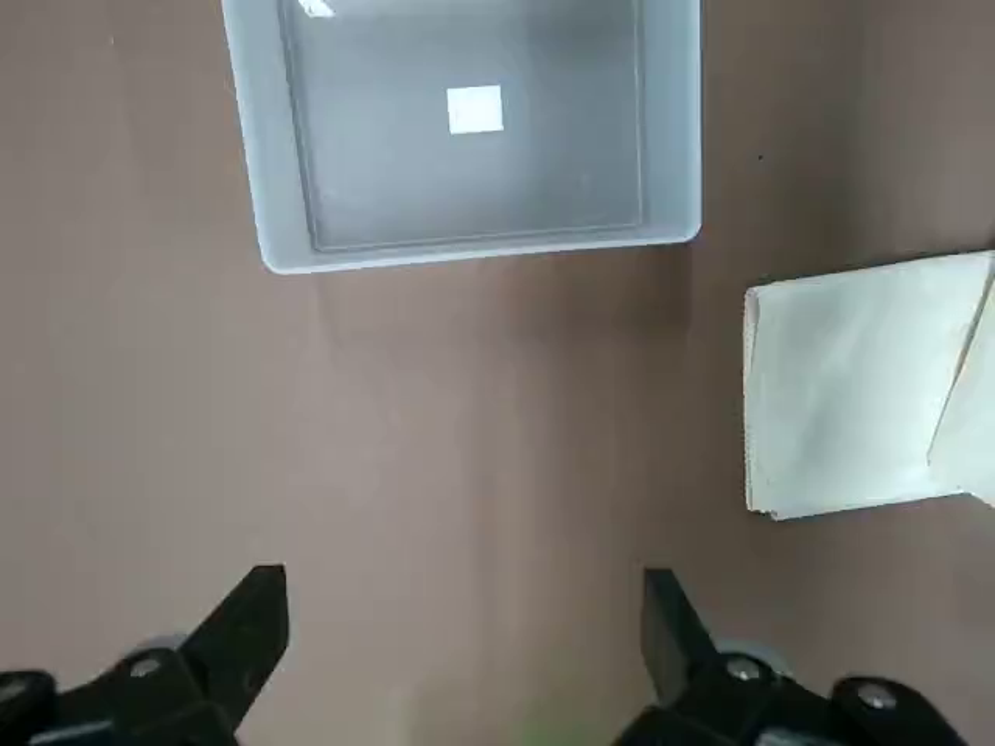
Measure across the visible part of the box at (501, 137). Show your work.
Real size ≈ 32.6 cm
Opposite edges: (243, 137), (700, 137)
Size in pixels = 700 − 243 = 457 px
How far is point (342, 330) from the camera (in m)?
0.549
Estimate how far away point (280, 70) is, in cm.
48.9
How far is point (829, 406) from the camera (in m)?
0.573
